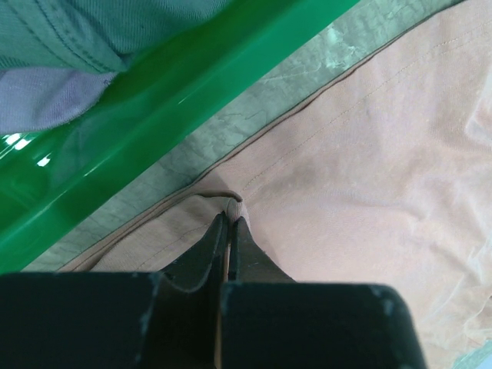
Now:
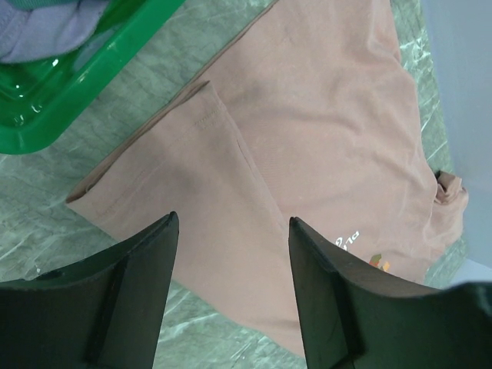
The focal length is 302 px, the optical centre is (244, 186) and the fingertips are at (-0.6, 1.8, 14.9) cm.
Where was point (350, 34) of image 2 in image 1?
[446, 111]
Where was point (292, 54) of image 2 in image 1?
[365, 130]
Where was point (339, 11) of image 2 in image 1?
[439, 80]
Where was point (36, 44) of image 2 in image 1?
[8, 117]
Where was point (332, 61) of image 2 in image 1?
[413, 138]
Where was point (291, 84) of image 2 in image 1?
[355, 166]
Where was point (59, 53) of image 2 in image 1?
[41, 128]
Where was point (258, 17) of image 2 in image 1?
[333, 82]
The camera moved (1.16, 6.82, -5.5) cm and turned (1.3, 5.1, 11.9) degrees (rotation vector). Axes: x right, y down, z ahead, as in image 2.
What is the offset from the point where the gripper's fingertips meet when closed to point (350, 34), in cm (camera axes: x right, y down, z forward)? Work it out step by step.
Match in image 1: (446, 111)
Lens distortion: small
With the camera's turn undone = (446, 111) rotated by (-1.3, -5.1, -11.9) degrees = (391, 87)
Parallax in y = 87 - 34 = 53 px
Pixels from centre = 87 - 186 = -99 px
Depth = (focal length · move down - pixels from centre · move ahead) / parallax = (302 · 6.82 - (-99) · (-5.5)) / 53 = (2059.64 - 544.5) / 53 = 1515.14 / 53 = 28.6 cm
Right of the camera ≈ 10.2 cm
Down from the camera ≈ -14.5 cm
Offset = (right, down, depth) - fingertips = (10.2, -14.5, 28.6) - (-0.6, 1.8, 14.9) = (10.8, -16.3, 13.7) cm
Between the fingers? no
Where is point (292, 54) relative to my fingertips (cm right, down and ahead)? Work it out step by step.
Match in image 1: (365, 130)
Lens distortion: small
With the camera's turn undone = (365, 130) rotated by (-1.3, -5.1, -11.9) degrees = (322, 118)
Parallax in y = 118 - 54 = 64 px
Pixels from centre = 118 - 186 = -68 px
Depth = (focal length · move down - pixels from centre · move ahead) / parallax = (302 · 6.82 - (-68) · (-5.5)) / 64 = (2059.64 - 374) / 64 = 1685.64 / 64 = 26.3 cm
Right of the camera = (x - centre x) · depth / focal length = (292 - 244) · 26.3 / 302 = 4.2 cm
Down from the camera = (y - centre y) · depth / focal length = (54 - 186) · 26.3 / 302 = -11.5 cm
Offset = (right, down, depth) - fingertips = (4.2, -11.5, 26.3) - (-0.6, 1.8, 14.9) = (4.8, -13.3, 11.4) cm
Between the fingers? no
